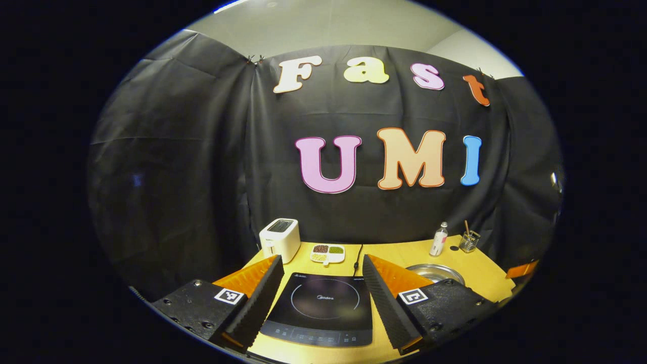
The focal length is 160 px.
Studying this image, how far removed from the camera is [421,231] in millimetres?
684

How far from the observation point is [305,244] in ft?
2.531

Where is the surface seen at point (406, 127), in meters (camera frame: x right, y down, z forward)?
(0.363, -0.292, 0.610)

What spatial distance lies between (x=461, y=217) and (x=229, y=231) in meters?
1.216

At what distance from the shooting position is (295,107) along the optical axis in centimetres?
70.8

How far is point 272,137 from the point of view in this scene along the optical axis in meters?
0.757

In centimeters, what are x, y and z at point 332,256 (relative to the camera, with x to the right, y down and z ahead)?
(3.5, 35.6, 65.0)

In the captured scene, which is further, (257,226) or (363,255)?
(257,226)

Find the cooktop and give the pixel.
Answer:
(321, 308)

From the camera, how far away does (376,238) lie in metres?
0.737

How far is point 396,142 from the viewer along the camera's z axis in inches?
24.73

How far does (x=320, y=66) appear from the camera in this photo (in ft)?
2.094

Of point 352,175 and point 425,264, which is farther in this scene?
point 352,175

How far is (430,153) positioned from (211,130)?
0.982 meters

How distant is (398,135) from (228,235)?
3.173ft

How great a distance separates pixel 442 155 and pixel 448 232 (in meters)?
0.469

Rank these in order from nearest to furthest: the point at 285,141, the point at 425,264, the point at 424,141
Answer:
the point at 425,264, the point at 424,141, the point at 285,141

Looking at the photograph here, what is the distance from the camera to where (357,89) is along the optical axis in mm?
627
